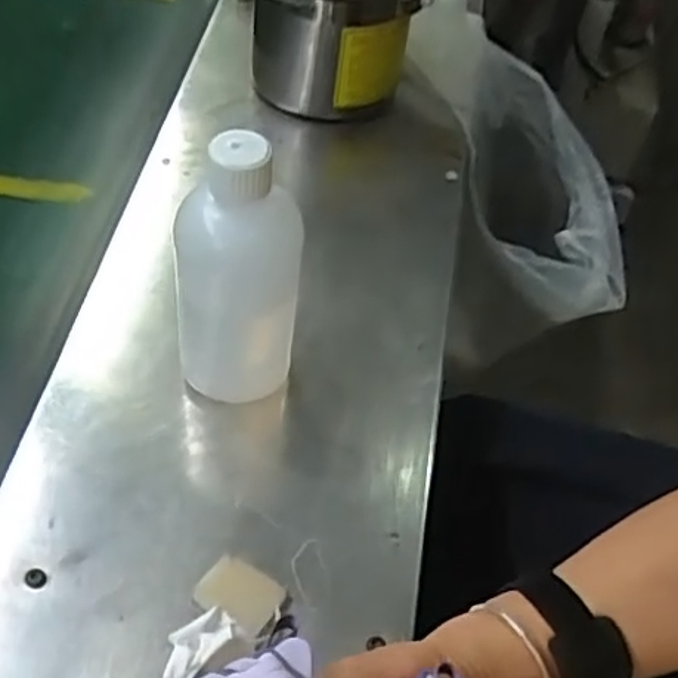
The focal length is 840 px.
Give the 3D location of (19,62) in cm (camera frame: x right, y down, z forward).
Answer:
(-37.1, -31.2, 99.7)

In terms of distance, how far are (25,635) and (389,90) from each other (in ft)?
1.99

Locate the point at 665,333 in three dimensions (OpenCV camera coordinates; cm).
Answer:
(74.4, 0.1, 205.5)

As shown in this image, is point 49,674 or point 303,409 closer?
point 49,674

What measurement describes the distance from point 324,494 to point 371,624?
0.312ft

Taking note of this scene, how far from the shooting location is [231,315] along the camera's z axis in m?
0.51

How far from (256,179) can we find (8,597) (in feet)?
0.90

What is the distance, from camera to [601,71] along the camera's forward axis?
1.90 metres

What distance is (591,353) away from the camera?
2.01 metres

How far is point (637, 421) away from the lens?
2.08 m

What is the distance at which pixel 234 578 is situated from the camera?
0.47 meters

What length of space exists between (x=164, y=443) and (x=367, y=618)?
0.17 meters

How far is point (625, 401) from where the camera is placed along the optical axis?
2069mm

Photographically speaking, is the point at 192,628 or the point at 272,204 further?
the point at 272,204

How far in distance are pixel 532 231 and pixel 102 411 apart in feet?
1.96

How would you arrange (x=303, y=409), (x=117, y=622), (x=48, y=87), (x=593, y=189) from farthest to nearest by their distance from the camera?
(x=48, y=87)
(x=593, y=189)
(x=303, y=409)
(x=117, y=622)

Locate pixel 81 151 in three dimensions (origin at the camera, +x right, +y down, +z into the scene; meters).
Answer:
(-0.326, -0.230, 1.079)

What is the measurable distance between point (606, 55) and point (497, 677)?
1.73m

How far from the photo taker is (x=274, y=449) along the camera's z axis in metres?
0.56

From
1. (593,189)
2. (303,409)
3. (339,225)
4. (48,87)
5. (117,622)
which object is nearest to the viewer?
(117,622)

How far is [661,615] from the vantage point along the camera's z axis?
1.348ft

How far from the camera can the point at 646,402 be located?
2.08 m
